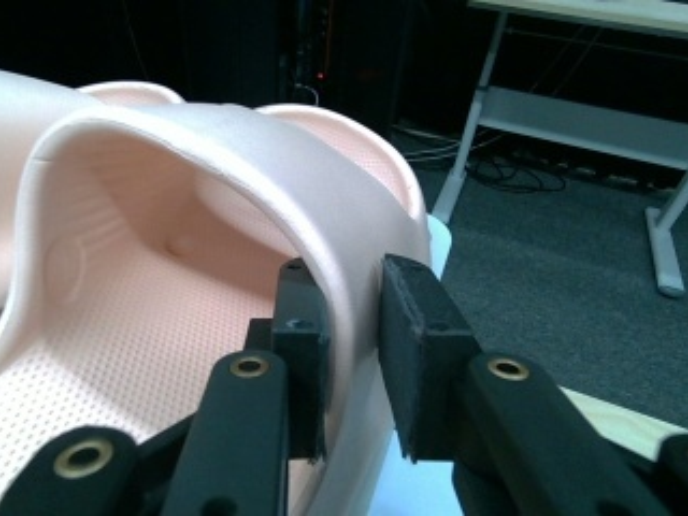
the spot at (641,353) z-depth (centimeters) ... 137.4
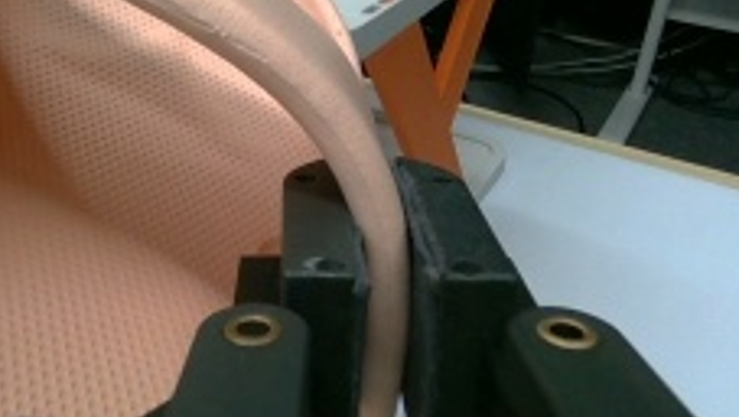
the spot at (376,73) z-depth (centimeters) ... 26.9
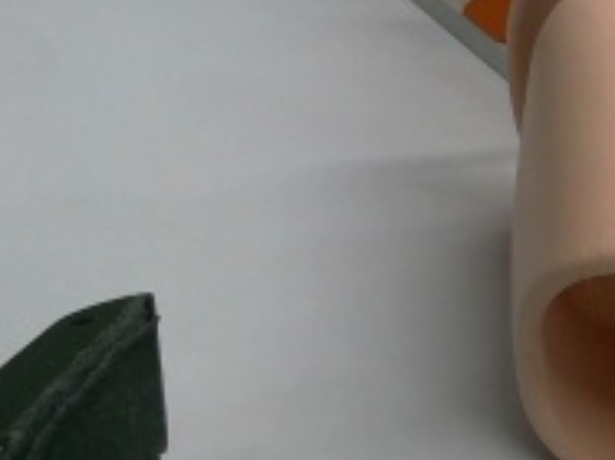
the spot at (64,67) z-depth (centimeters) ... 28.6
